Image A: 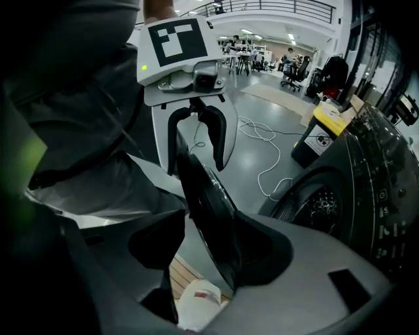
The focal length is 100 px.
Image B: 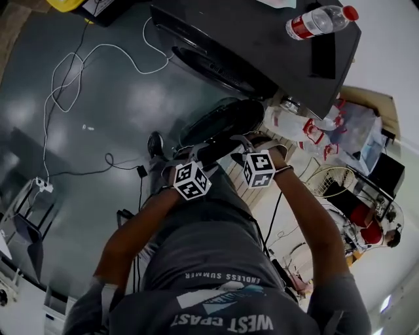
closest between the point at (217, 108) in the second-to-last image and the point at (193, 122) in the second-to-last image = The point at (217, 108) in the second-to-last image
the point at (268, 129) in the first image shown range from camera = 121.4 cm
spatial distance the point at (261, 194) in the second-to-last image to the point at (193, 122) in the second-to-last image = 132.1 cm
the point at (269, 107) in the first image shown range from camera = 149.2 cm
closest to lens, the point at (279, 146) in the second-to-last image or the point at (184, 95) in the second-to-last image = The point at (184, 95) in the second-to-last image
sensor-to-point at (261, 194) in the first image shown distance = 83.1 cm
